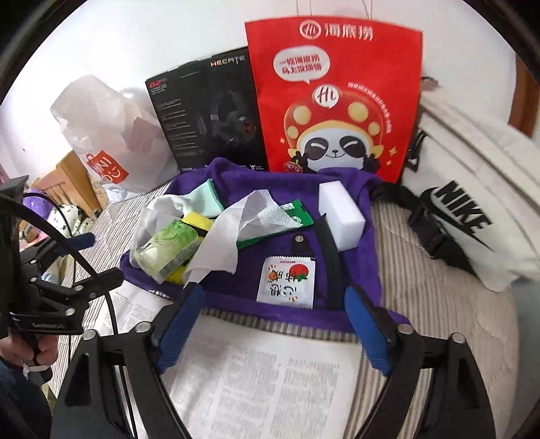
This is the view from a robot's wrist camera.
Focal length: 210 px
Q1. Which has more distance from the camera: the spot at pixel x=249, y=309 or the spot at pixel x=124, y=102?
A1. The spot at pixel x=124, y=102

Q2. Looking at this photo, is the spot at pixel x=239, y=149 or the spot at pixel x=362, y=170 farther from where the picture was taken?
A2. The spot at pixel x=239, y=149

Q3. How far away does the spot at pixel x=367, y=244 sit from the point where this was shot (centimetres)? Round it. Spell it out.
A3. Twenty-three centimetres

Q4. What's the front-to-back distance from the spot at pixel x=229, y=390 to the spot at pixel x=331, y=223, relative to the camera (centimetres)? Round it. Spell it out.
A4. Nine centimetres

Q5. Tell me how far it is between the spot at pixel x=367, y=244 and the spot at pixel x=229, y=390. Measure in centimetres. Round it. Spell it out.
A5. Twenty-three centimetres

